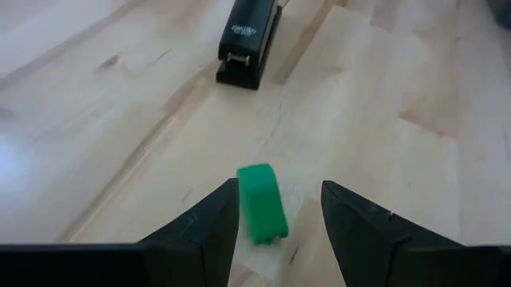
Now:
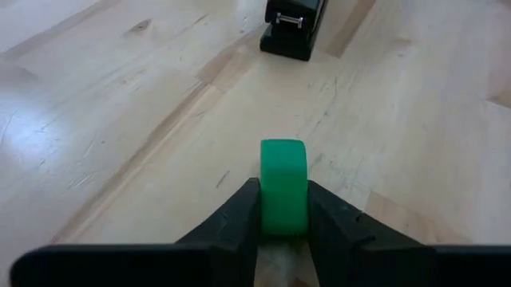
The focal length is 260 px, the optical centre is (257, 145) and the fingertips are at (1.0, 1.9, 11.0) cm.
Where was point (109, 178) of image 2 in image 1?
[91, 200]
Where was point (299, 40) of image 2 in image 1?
[249, 71]
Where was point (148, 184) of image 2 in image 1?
[124, 203]
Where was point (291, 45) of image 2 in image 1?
[242, 77]
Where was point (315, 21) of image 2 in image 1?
[260, 59]
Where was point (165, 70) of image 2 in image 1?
[134, 103]
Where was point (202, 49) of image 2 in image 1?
[166, 83]
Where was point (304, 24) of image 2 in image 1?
[250, 62]
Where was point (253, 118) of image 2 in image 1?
[211, 142]
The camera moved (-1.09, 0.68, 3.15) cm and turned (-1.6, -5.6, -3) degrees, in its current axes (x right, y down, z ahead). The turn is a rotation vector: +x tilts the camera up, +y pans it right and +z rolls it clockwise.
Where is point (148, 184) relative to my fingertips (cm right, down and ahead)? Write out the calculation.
In image 1: (124, 203)
Lens distortion: small
Corrected for the turn = (124, 203) rotated by (1.6, 5.6, 3) degrees = (153, 187)
Shift in x = 153 - 148 = 5 px, too small to triangulate
Depth by eye: about 11.7 cm
Right of the camera = (x - centre x) * depth / focal length = (148 - 257) * 11.7 / 260 = -4.9 cm
Down from the camera = (y - centre y) * depth / focal length = (184 - 145) * 11.7 / 260 = 1.8 cm
Offset = (right, down, depth) - fingertips = (-4.9, 1.8, 11.7) - (1.0, 1.9, 11.0) = (-5.9, -0.1, 0.7) cm
Between the fingers? no
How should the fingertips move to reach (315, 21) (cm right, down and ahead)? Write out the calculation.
In image 1: (260, 59)
Lens distortion: small
Corrected for the turn = (260, 59) rotated by (1.6, 5.6, 3) degrees = (290, 51)
Shift in y = 51 - 21 = 30 px
Pixels from centre = 51 - 145 = -94 px
Depth = (focal length * move down - pixels from centre * move ahead) / shift = (260 * 0.68 - (-94) * 3.15) / 30 = (176.8 - (-296.1)) / 30 = 472.9 / 30 = 15.8 cm
Right of the camera = (x - centre x) * depth / focal length = (315 - 257) * 15.8 / 260 = 3.5 cm
Down from the camera = (y - centre y) * depth / focal length = (21 - 145) * 15.8 / 260 = -7.5 cm
Offset = (right, down, depth) - fingertips = (3.5, -7.5, 15.8) - (1.0, 1.9, 11.0) = (2.5, -9.4, 4.8) cm
Between the fingers? no
